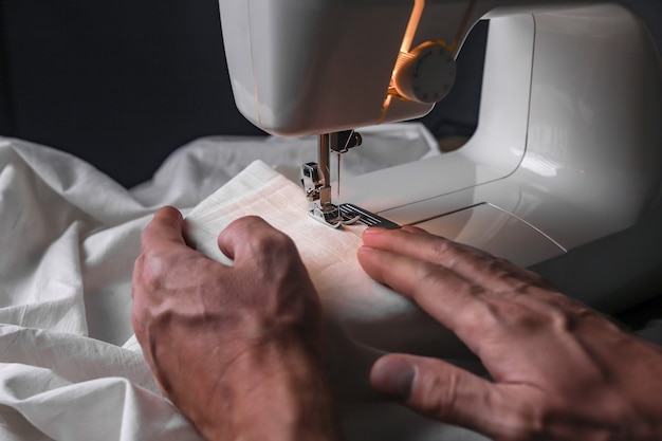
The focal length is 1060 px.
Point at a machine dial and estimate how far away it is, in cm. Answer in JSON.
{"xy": [425, 73], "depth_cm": 56.2}
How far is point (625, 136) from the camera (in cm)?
68.6
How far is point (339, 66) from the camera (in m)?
0.544
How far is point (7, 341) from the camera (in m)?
0.547
